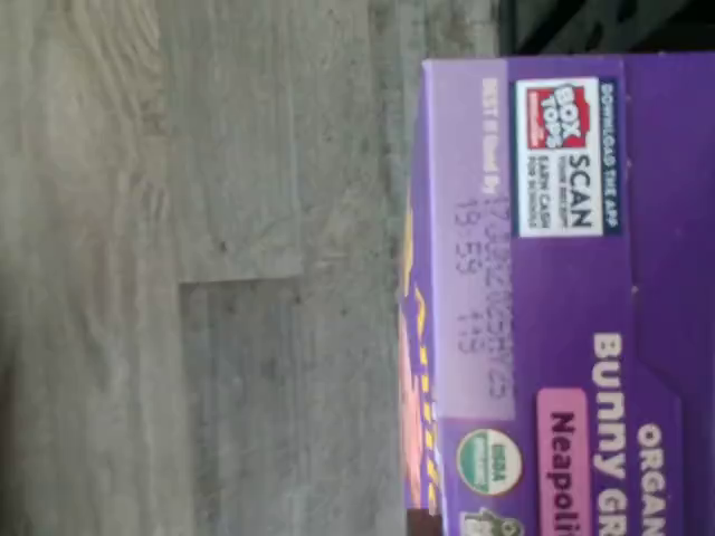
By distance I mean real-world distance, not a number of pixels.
range the spot at pixel (85, 304) to the spot at pixel (213, 376) = 9.8 cm
the spot at pixel (13, 345) to the spot at pixel (377, 173) dist = 26.9 cm
the spot at pixel (38, 411) distance from viewpoint = 45.3 cm
range to the spot at pixel (13, 345) = 45.1 cm
